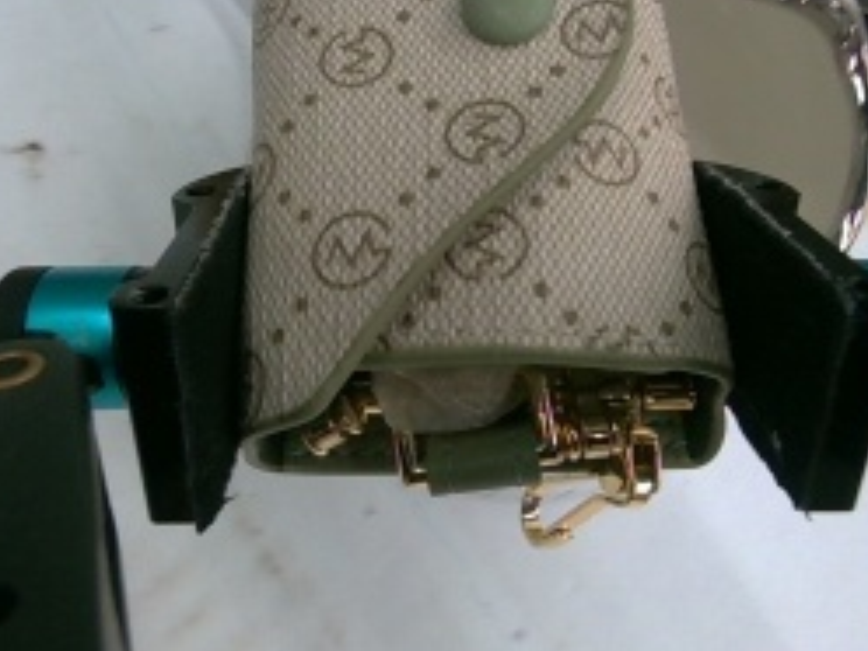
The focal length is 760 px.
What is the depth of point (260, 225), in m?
0.092
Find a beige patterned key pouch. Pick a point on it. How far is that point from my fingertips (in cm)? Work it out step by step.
Where the fingertips would meet: at (475, 306), depth ≈ 11.2 cm
Beige patterned key pouch: at (484, 327), depth ≈ 8.3 cm
Ahead = object depth - fingertip depth = 8.3 - 11.2 = -2.9 cm
Right of the fingertips ≈ -0.1 cm
Down from the fingertips ≈ 0.1 cm
Straight-line distance = √(ahead² + right² + down²) = √((-2.9)² + (-0.1)² + 0.1²) = 2.9 cm
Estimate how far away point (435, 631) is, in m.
0.190
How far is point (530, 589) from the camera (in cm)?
19.9
